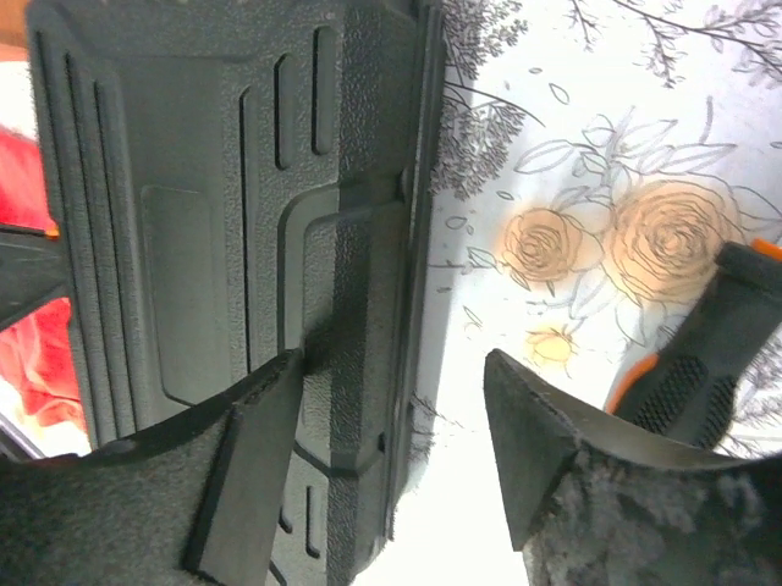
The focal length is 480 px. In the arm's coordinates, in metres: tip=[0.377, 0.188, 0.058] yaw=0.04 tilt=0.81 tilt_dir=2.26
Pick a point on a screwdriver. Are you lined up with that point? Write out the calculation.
Screwdriver: at (677, 393)
Spot straight below the gripper: (393, 358)
Offset right in the image ≈ 0.077 m
Offset up in the image ≈ -0.004 m
Image right, in the arm's axes = (cos(yaw), sin(yaw)) = (cos(0.04), sin(0.04)) = (0.999, 0.040)
Image up, in the arm's axes = (-sin(yaw), cos(yaw)) = (-0.040, 0.999)
Move = offset right × image right + offset up × image up = 0.077 × (0.999, 0.040) + (-0.004) × (-0.040, 0.999) = (0.077, -0.001) m
Target = tip + move = (0.377, 0.188) + (0.077, -0.001) = (0.454, 0.187) m
Length of the move = √(0.077² + (-0.001)²) = 0.077 m
Lined up (within 0.02 m)? 0.077 ≥ 0.02, so no
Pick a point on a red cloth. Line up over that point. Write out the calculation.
Red cloth: at (37, 365)
Spot straight below the gripper: (393, 358)
Offset right in the image ≈ -0.275 m
Offset up in the image ≈ -0.065 m
Image right, in the arm's axes = (cos(yaw), sin(yaw)) = (cos(0.04), sin(0.04)) = (0.999, 0.040)
Image up, in the arm's axes = (-sin(yaw), cos(yaw)) = (-0.040, 0.999)
Move = offset right × image right + offset up × image up = -0.275 × (0.999, 0.040) + (-0.065) × (-0.040, 0.999) = (-0.272, -0.076) m
Target = tip + move = (0.377, 0.188) + (-0.272, -0.076) = (0.105, 0.112) m
Length of the move = √((-0.272)² + (-0.076)²) = 0.282 m
Already lined up (within 0.02 m)? 0.282 ≥ 0.02, so no
